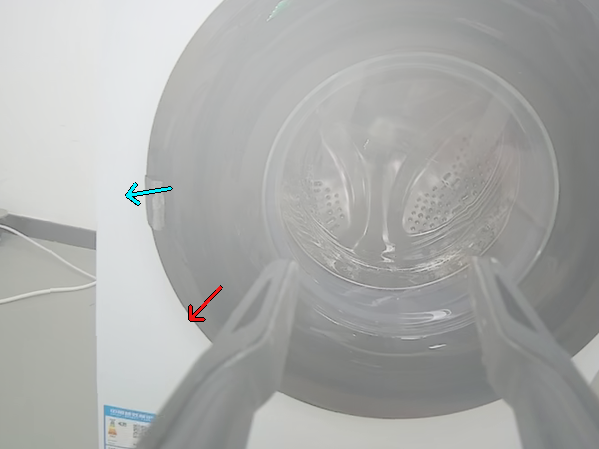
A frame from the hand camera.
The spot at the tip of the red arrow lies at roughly 52.3 cm from the camera.
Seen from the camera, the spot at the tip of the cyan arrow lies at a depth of 47.0 cm.
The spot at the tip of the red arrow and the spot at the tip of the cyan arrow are 15.1 cm apart.
